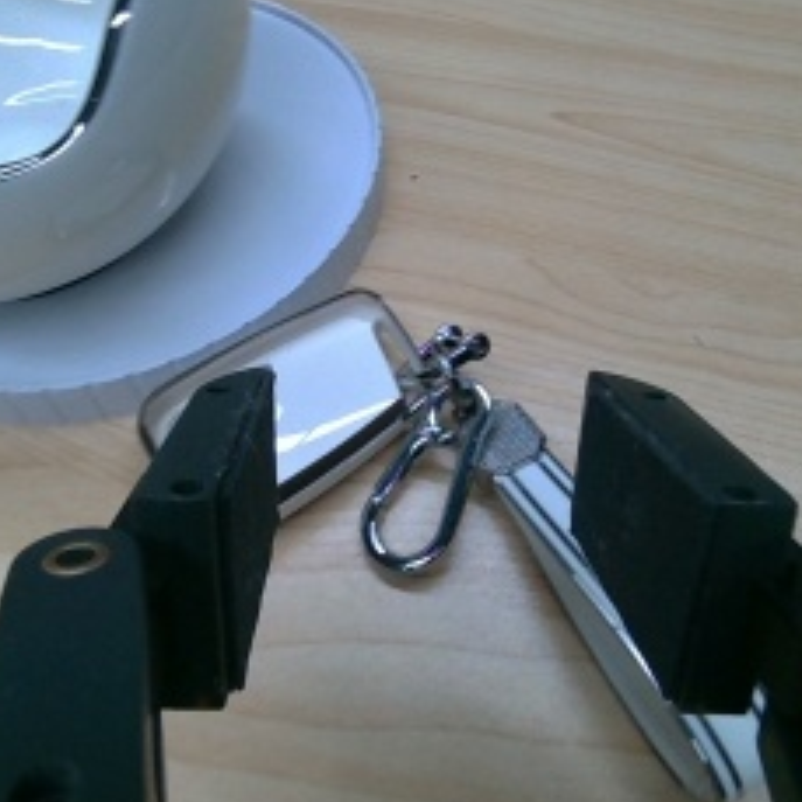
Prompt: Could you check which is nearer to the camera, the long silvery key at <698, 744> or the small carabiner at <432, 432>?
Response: the long silvery key

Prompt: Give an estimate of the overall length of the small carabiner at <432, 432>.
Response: 1.8 in

